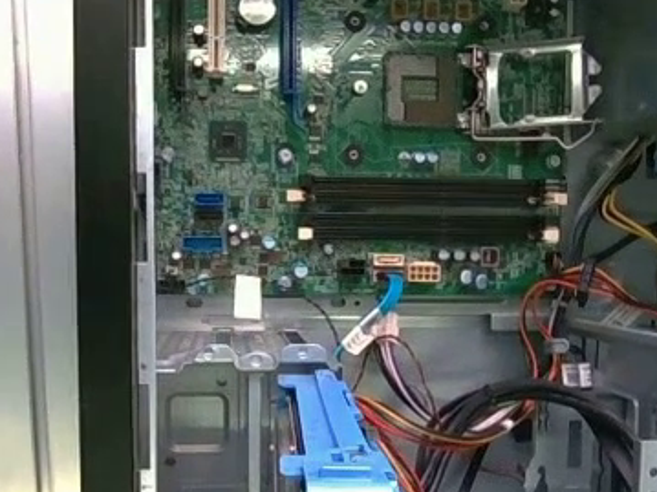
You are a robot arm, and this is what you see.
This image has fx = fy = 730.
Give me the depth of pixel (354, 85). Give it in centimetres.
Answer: ~41.9 cm.
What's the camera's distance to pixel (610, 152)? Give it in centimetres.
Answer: ~45.2 cm.
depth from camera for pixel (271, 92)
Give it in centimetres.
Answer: ~41.3 cm.
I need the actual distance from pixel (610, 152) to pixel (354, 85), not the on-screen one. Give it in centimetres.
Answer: ~16.3 cm.
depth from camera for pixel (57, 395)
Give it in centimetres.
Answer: ~41.2 cm.
